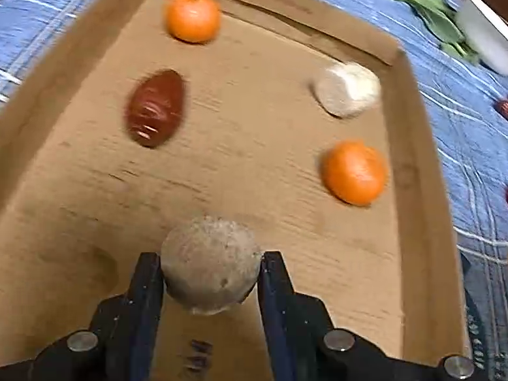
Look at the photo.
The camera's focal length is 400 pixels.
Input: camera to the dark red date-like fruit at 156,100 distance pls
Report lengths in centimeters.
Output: ~18.0 centimeters.
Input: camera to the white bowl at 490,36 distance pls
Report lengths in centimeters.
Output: ~38.8 centimeters.
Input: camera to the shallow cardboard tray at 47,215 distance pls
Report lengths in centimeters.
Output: ~15.6 centimeters.
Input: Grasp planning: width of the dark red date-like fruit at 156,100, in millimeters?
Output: ~28 millimeters.
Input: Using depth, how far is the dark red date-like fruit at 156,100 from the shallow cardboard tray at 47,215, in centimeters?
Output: ~7.0 centimeters.
